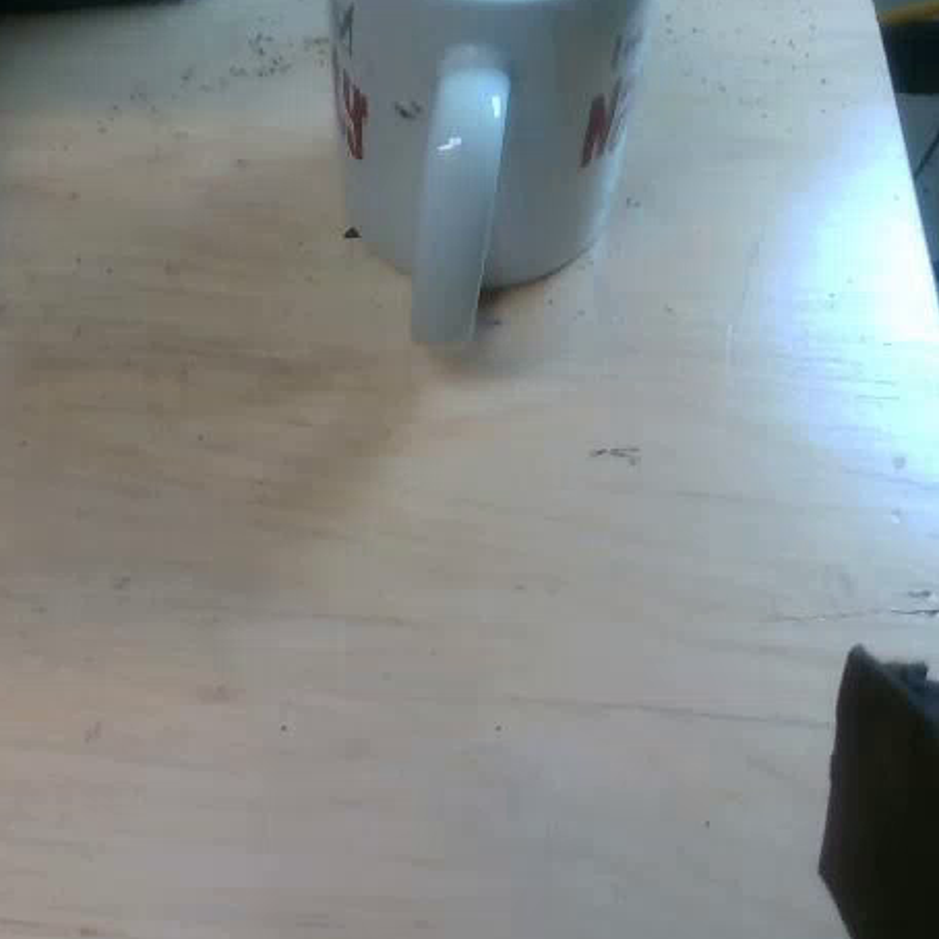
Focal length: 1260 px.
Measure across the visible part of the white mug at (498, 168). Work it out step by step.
True span ≈ 7.4 cm
Endpoints: (344, 168), (617, 168)
Apparent span = 617 - 344 = 273 px
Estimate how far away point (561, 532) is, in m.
0.319
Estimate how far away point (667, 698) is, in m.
0.295
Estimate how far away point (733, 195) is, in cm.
37.8
